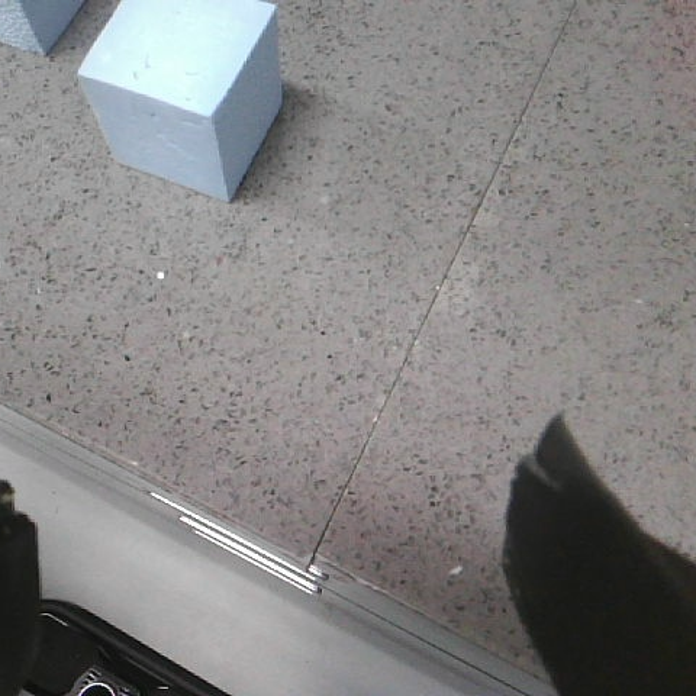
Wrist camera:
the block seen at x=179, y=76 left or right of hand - Left.
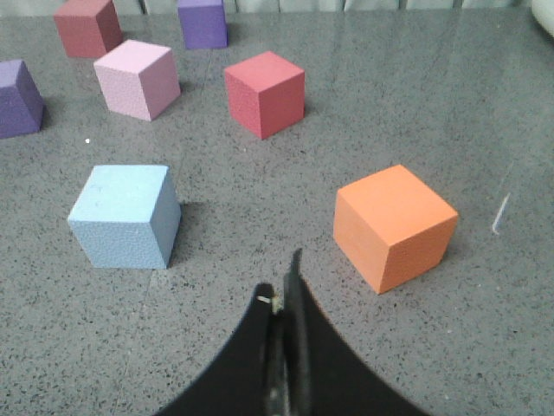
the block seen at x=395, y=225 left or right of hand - Right.
